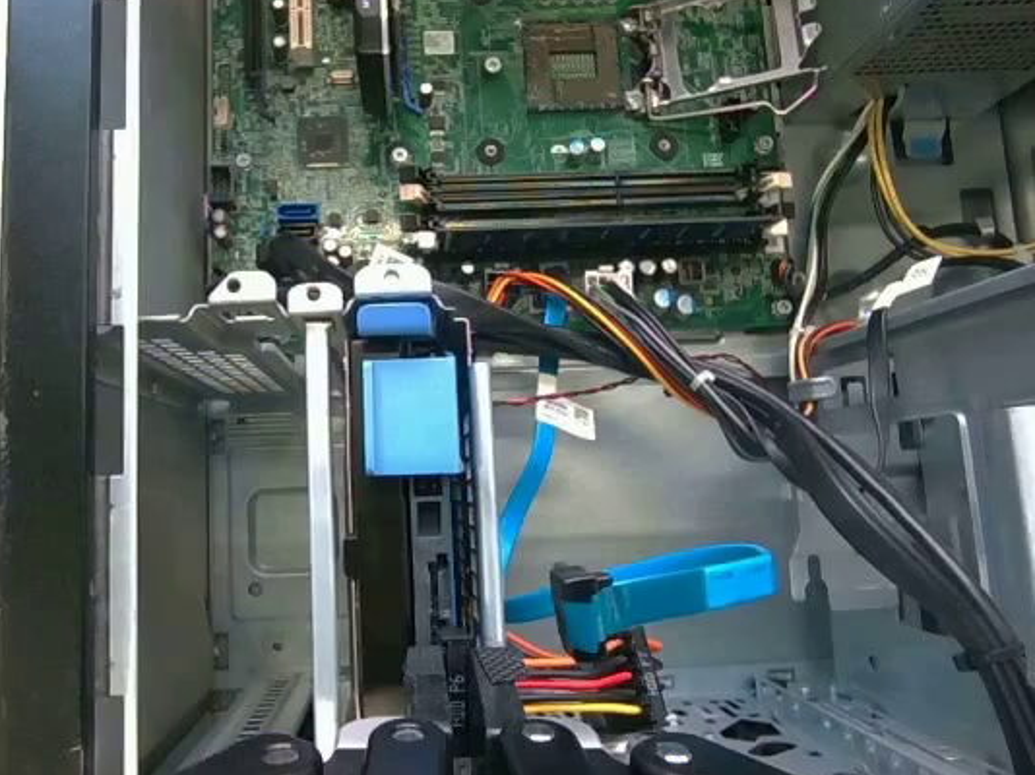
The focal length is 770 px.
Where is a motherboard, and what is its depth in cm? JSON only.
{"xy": [450, 92], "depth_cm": 33.1}
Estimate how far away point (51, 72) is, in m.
0.16
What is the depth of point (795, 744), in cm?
25.0
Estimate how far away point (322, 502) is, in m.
0.17
